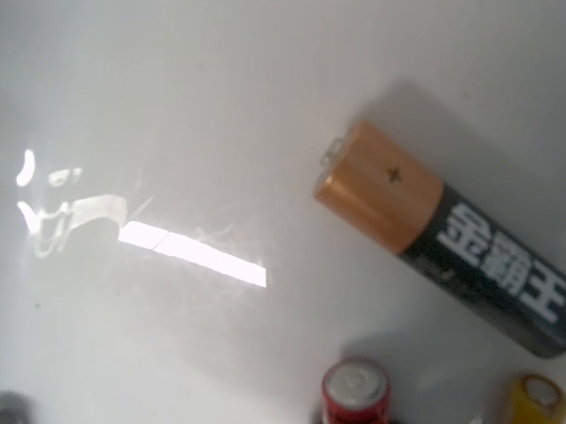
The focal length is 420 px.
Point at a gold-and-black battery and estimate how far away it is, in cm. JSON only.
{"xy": [375, 186], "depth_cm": 6.3}
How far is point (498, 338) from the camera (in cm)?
8.6
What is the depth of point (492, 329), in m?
0.09
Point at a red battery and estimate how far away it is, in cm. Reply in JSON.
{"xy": [355, 387], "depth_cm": 8.2}
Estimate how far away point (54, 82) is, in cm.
7.0
